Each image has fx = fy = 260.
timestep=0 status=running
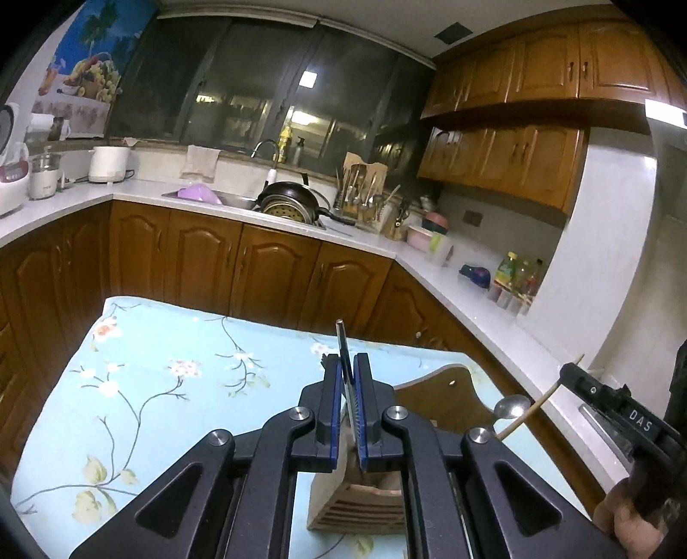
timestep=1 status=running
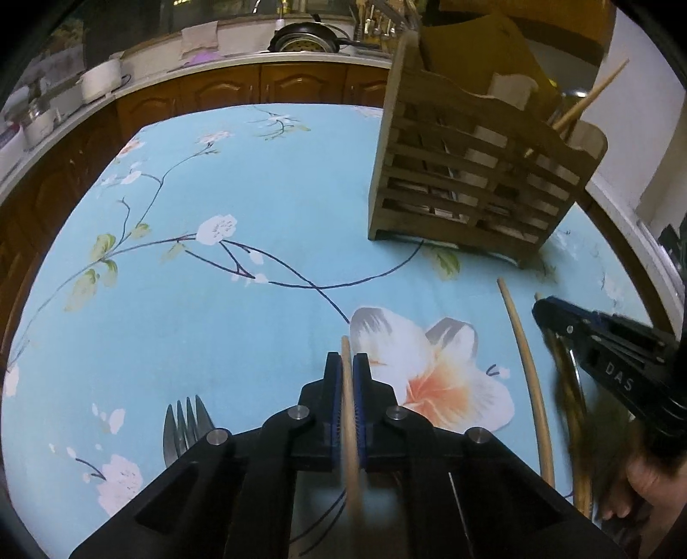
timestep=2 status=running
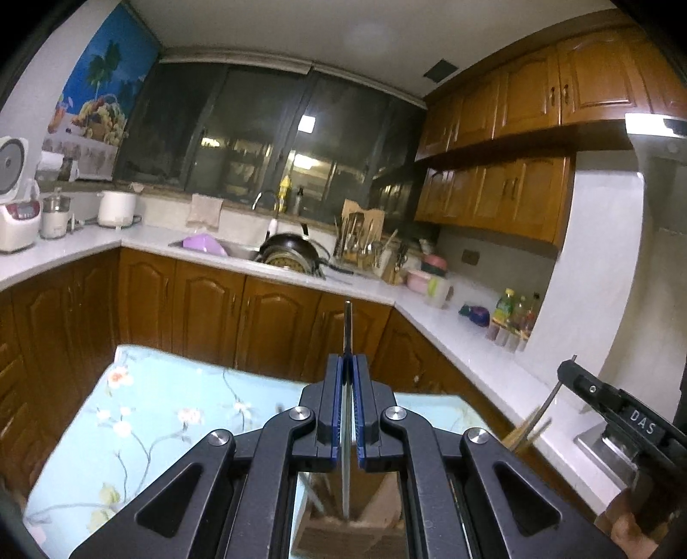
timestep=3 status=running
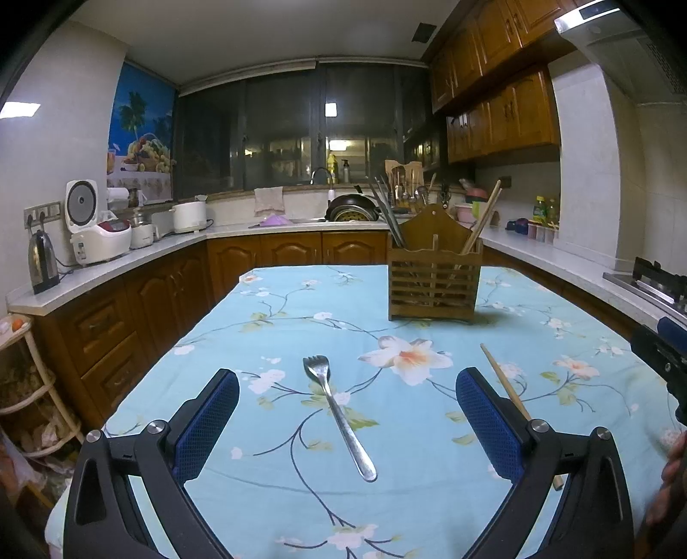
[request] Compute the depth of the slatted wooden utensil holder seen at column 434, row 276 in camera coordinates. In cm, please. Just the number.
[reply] 39.1
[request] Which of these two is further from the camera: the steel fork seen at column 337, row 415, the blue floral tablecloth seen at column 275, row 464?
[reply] steel fork
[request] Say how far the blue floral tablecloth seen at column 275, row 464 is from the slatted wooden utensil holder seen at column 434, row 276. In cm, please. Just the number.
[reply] 32.9
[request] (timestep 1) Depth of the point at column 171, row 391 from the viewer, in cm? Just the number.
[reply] 11.7
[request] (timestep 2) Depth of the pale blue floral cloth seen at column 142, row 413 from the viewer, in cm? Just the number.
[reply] 25.8
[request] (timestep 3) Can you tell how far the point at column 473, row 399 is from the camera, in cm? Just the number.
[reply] 8.6
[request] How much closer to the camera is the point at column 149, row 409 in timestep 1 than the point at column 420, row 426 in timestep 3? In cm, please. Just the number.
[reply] 10.7
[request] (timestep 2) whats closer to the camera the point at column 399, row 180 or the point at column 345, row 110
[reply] point at column 345, row 110
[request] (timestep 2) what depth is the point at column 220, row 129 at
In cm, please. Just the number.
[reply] 140.7
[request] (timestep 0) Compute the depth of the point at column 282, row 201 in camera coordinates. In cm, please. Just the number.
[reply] 119.0
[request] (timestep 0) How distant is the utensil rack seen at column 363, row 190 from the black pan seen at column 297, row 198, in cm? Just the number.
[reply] 49.8
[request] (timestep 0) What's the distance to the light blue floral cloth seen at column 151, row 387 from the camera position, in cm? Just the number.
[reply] 24.3
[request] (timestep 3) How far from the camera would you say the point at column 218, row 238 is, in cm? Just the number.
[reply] 148.1
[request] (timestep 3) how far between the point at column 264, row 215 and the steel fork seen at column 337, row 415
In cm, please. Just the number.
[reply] 196.4
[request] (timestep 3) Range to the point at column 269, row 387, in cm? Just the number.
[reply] 28.0
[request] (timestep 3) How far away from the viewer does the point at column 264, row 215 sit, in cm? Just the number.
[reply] 195.2
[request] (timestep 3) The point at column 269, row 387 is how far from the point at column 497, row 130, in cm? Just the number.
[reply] 176.7
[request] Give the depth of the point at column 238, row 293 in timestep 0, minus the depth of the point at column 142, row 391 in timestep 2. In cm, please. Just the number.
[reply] 84.8
